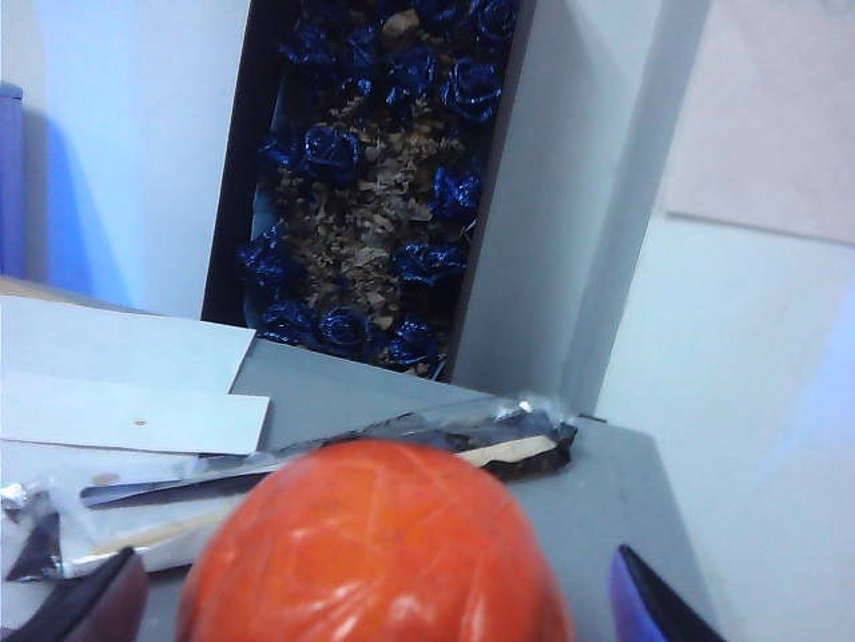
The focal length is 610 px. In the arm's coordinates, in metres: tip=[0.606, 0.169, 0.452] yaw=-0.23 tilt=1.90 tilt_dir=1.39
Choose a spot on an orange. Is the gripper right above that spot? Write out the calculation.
Orange: at (376, 542)
Going straight down, the gripper lands at: (376, 564)
Error right in the image: about 0.000 m
Error up in the image: about 0.005 m
Image right, in the arm's axes = (cos(yaw), sin(yaw)) = (cos(-0.23), sin(-0.23)) = (0.974, -0.228)
Image up, in the arm's axes = (-sin(yaw), cos(yaw)) = (0.228, 0.974)
Move = error right * image right + error up * image up = 0.000 * (0.974, -0.228) + 0.005 * (0.228, 0.974) = (0.001, 0.005) m
Goal = tip + move = (0.606, 0.169) + (0.001, 0.005) = (0.607, 0.174) m
Length of the move = sqrt(0.001^2 + 0.005^2) = 0.005 m
Lined up (within 0.02 m)? 0.005 < 0.02, so yes
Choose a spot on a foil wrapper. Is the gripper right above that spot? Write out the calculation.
Foil wrapper: at (458, 436)
Going straight down, the gripper lands at: (376, 564)
Error right in the image: about 0.024 m
Error up in the image: about 0.155 m
Image right, in the arm's axes = (cos(yaw), sin(yaw)) = (cos(-0.23), sin(-0.23)) = (0.974, -0.228)
Image up, in the arm's axes = (-sin(yaw), cos(yaw)) = (0.228, 0.974)
Move = error right * image right + error up * image up = 0.024 * (0.974, -0.228) + 0.155 * (0.228, 0.974) = (0.059, 0.145) m
Goal = tip + move = (0.606, 0.169) + (0.059, 0.145) = (0.665, 0.314) m
Length of the move = sqrt(0.059^2 + 0.145^2) = 0.157 m
Lined up (within 0.02 m)? 0.157 >= 0.02, so no
